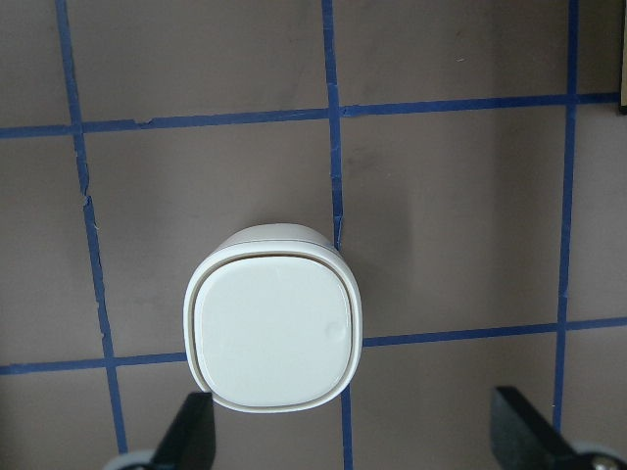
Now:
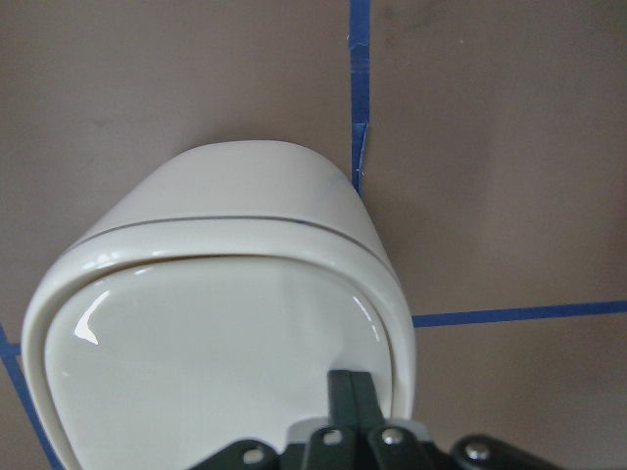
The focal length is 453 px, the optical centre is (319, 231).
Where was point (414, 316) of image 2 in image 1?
[376, 337]
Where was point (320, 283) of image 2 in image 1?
[318, 268]
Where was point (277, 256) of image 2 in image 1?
[300, 256]
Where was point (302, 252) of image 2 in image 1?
[310, 254]
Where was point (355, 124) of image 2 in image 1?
[335, 217]
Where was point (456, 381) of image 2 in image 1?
[408, 387]
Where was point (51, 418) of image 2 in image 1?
[192, 340]
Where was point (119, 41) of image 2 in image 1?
[212, 174]
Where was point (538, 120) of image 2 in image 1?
[435, 215]
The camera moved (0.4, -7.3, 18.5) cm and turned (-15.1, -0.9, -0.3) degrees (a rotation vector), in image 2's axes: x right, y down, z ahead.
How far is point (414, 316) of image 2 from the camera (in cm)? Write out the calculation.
In image 1: (376, 337)
Lens distortion: small
Without the rotation = (376, 337) rotated by (15.1, 0.9, 0.3) degrees = (381, 216)
Parallax in y = 216 − 316 = -100 px
Pixels from centre = 216 − 231 = -15 px
Depth = (focal length × move down − pixels from centre × move ahead) ÷ parallax = (453 × (-7.3) − (-15) × 18.5) ÷ (-100) = (-3306.9 − (-277.5)) ÷ (-100) = -3029.4 ÷ (-100) = 30.3 cm
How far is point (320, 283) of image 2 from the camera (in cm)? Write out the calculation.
In image 1: (318, 268)
Lens distortion: small
Without the rotation = (318, 268) rotated by (15.1, 0.9, 0.3) degrees = (325, 148)
Parallax in y = 148 − 283 = -135 px
Pixels from centre = 148 − 231 = -83 px
Depth = (focal length × move down − pixels from centre × move ahead) ÷ parallax = (453 × (-7.3) − (-83) × 18.5) ÷ (-135) = (-3306.9 − (-1535.5)) ÷ (-135) = -1771.4 ÷ (-135) = 13.1 cm
